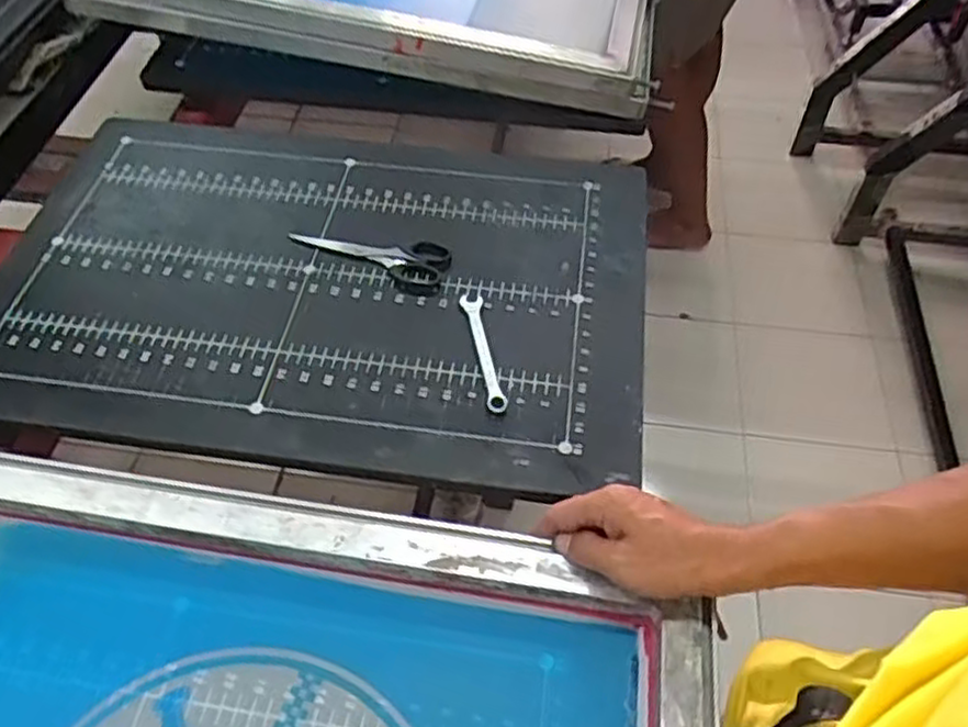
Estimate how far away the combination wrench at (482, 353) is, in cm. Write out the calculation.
Opposite edges: (467, 292), (501, 415)
Physical size parallel to the image plane ≈ 10.6 cm
Size in pixels = √((501 − 467)² + (415 − 292)²) = 128 px
Focal length ≈ 790 px
Depth = focal length × physical size / size in pixels = 790 × 10.6 / 128 = 65.4 cm
